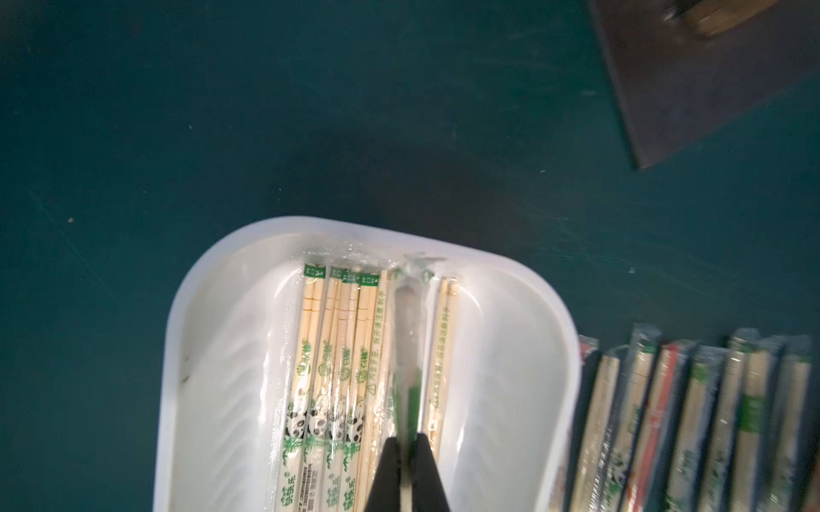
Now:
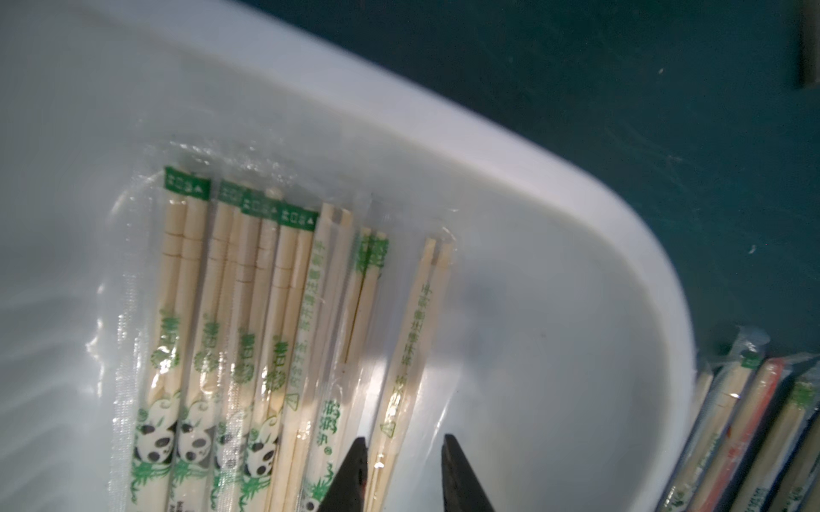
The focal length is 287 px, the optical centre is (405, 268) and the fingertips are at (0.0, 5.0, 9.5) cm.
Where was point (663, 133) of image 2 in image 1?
[551, 205]
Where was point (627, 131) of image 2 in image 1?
[528, 206]
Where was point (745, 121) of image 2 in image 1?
[604, 193]
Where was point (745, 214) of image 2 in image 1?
[620, 248]
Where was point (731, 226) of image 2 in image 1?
[612, 256]
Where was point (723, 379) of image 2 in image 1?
[631, 362]
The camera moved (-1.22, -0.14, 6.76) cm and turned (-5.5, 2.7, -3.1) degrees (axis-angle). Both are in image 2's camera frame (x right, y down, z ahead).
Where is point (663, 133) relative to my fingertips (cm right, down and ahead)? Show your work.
In image 1: (551, 205)
Lens distortion: small
With the camera's turn undone = (551, 205) rotated by (5.5, -2.7, 3.1) degrees = (542, 185)
Disparity in x = 542 - 663 = -121 px
Pixels from centre = 542 - 405 = 137 px
Depth = (focal length × move right - pixels from centre × move ahead) / disparity = (287 × (-1.22) - 137 × 6.76) / (-121) = (-350.14 - 926.12) / (-121) = -1276.26 / (-121) = 10.5 cm
Right of the camera ≈ 9.5 cm
Down from the camera ≈ -4.7 cm
From the fingertips = (right, down, depth) - fingertips = (9.5, -4.7, 10.5) - (0.0, 5.0, 9.5) = (9.5, -9.7, 1.0) cm
Would closing now pinch that exact spot? no
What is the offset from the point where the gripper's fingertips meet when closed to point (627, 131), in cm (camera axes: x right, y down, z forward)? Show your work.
In image 1: (528, 206)
Lens distortion: small
With the camera's turn undone = (528, 206) rotated by (5.5, -2.7, 3.1) degrees = (519, 184)
Disparity in x = 519 - 627 = -108 px
Pixels from centre = 519 - 405 = 114 px
Depth = (focal length × move right - pixels from centre × move ahead) / disparity = (287 × (-1.22) - 114 × 6.76) / (-108) = (-350.14 - 770.64) / (-108) = -1120.78 / (-108) = 10.4 cm
Right of the camera ≈ 8.1 cm
Down from the camera ≈ -4.7 cm
From the fingertips = (right, down, depth) - fingertips = (8.1, -4.7, 10.4) - (0.0, 5.0, 9.5) = (8.1, -9.7, 0.9) cm
Would closing now pinch that exact spot? no
